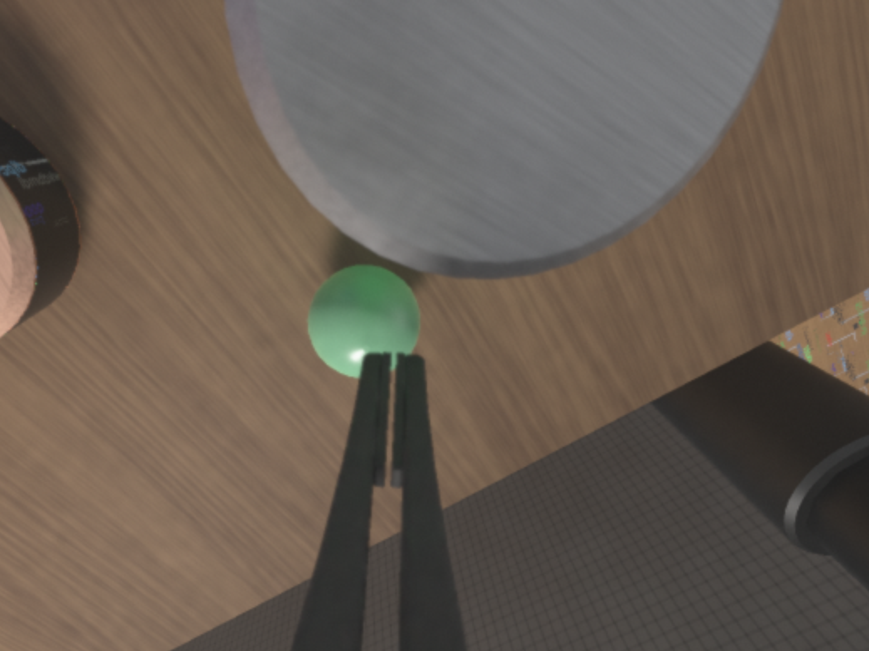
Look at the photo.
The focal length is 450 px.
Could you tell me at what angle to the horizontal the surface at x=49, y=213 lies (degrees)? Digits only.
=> 90
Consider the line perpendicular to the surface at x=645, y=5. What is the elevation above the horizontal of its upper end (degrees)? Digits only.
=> 90
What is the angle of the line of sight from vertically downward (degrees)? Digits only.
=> 28
